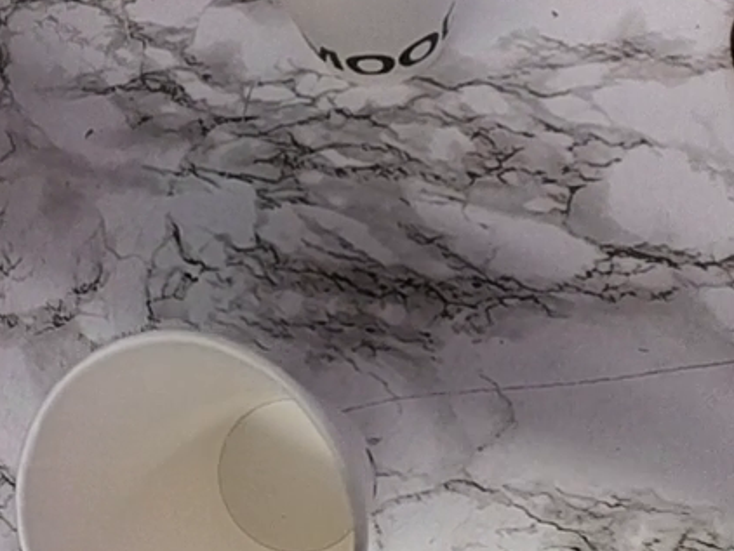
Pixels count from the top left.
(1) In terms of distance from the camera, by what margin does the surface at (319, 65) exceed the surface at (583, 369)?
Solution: 4.4 cm
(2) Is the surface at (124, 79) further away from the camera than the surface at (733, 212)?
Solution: yes
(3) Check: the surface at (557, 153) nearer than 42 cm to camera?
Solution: yes
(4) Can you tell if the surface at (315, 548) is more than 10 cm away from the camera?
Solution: yes
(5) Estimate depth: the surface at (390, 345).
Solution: 23.0 cm
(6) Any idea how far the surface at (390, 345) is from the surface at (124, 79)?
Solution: 18.9 cm
